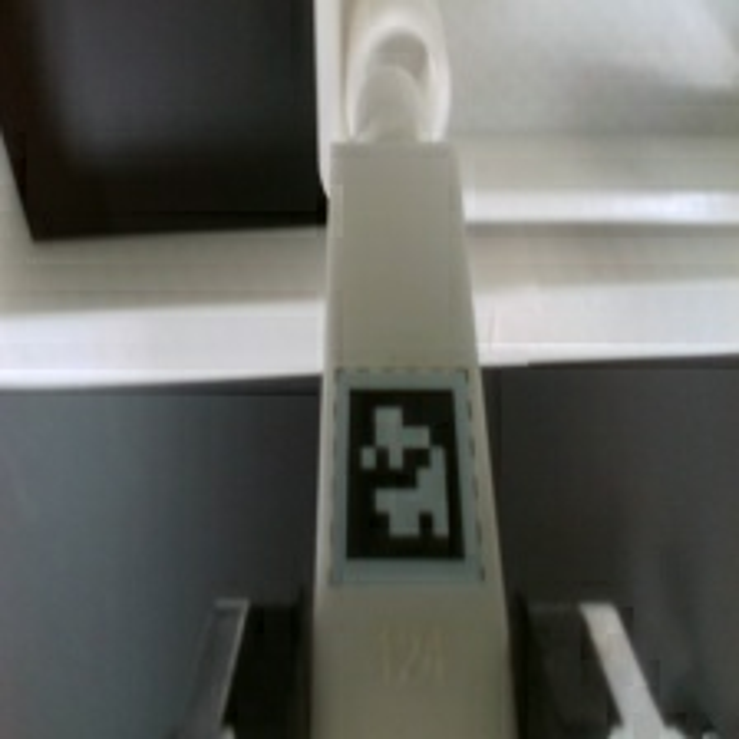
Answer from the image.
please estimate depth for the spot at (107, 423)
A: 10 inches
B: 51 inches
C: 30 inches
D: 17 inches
A
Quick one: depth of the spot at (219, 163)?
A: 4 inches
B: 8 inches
B
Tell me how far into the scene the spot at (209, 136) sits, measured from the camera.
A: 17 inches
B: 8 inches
B
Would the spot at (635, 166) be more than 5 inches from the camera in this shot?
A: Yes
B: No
A
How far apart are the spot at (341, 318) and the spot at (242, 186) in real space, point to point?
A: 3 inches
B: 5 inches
B
